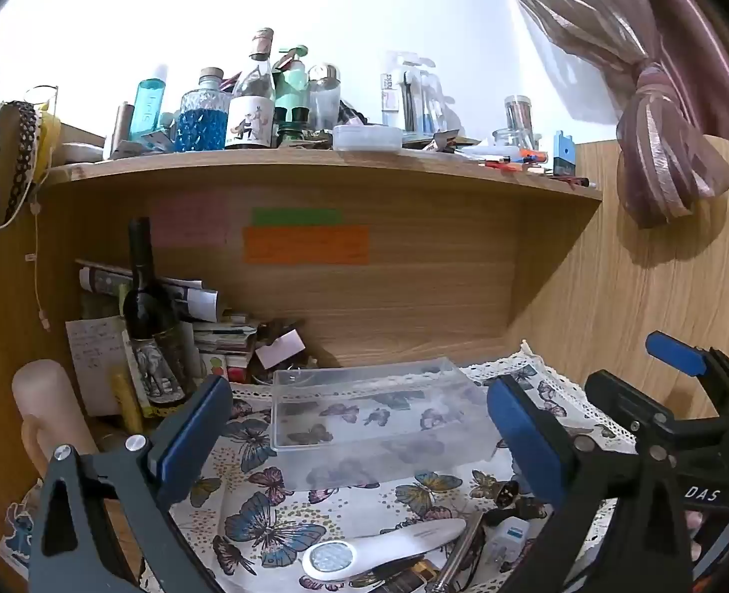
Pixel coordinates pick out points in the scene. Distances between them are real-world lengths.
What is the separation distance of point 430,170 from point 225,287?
0.37 meters

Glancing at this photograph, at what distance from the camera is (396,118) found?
436 mm

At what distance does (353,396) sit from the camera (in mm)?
474

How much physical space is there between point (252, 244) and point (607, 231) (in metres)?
0.57

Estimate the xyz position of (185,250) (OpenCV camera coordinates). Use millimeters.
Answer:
(-298, -75, 447)

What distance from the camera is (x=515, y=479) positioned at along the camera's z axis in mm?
291

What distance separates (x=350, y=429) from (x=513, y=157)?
1.375 feet

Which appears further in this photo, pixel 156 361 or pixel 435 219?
pixel 435 219

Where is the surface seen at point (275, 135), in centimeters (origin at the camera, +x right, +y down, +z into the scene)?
(-10.1, -18.3, 30.5)

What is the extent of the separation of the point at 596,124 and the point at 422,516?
2.118 feet

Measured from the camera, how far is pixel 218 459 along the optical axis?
12.16 inches

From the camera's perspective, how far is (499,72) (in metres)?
0.50

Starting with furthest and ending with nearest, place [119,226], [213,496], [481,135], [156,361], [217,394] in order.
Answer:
1. [481,135]
2. [119,226]
3. [156,361]
4. [213,496]
5. [217,394]

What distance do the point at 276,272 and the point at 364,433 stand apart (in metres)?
0.29

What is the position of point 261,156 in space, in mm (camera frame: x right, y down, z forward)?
(-95, -129, 251)

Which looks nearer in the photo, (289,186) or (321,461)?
(321,461)

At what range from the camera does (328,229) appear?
1.628ft

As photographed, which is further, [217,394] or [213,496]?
[213,496]

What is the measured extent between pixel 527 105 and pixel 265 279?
1.913 ft

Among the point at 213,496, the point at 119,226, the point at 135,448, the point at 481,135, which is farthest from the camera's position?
the point at 481,135

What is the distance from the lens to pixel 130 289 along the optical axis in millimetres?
305

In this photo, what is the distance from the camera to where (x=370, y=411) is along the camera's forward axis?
44.3cm

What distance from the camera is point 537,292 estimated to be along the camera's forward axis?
530 millimetres
